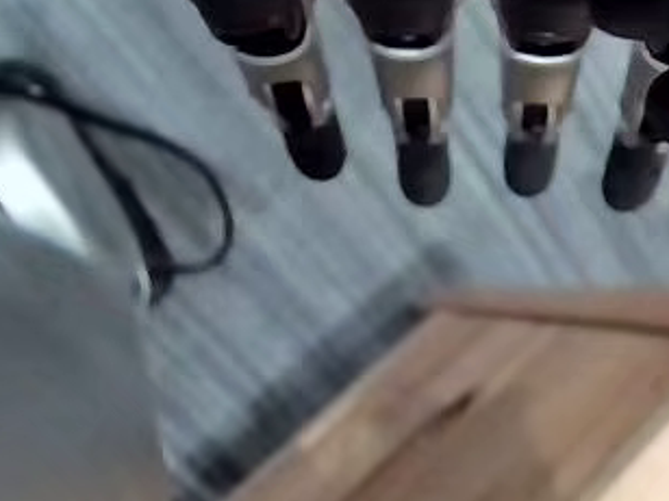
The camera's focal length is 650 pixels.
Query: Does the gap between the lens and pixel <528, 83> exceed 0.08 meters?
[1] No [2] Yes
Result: 2
